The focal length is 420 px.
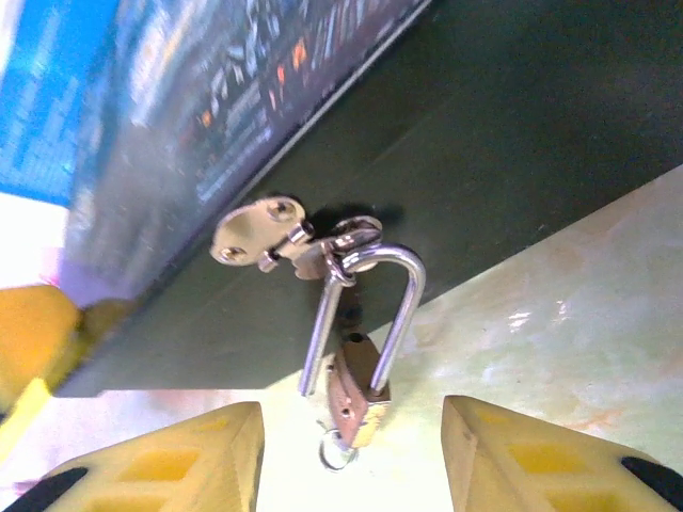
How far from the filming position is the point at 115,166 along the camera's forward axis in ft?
0.437

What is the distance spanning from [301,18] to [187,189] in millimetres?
40

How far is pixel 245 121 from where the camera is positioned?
0.237 feet

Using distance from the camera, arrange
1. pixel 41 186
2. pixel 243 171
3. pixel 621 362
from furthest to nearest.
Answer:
pixel 41 186
pixel 621 362
pixel 243 171

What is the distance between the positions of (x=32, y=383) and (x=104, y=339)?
0.83 inches

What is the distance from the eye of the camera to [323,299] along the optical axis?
0.095 metres

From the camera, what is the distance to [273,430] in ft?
0.602

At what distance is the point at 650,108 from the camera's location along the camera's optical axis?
0.075m

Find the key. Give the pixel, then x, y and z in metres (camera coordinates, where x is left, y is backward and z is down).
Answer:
(336, 453), at (0.003, -0.155, 0.074)

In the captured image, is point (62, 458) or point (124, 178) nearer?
point (124, 178)

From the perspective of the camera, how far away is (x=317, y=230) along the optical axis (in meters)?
0.085

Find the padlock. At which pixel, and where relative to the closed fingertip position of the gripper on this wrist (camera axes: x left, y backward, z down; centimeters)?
(358, 394), offset (-0.2, -3.5, 0.6)

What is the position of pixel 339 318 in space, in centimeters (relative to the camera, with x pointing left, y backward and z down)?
(0.1, -13.2, 2.0)

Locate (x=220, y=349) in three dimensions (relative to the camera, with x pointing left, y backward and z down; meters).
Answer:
(0.039, -0.131, 0.029)

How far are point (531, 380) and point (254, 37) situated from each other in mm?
106

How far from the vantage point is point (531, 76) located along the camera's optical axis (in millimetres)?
62

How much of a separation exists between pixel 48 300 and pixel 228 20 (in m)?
0.096

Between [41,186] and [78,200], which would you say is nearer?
[78,200]

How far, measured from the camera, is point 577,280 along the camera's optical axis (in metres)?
0.108

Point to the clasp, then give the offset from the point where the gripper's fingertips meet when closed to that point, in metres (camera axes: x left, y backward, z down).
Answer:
(256, 237), offset (0.019, 0.013, -0.040)
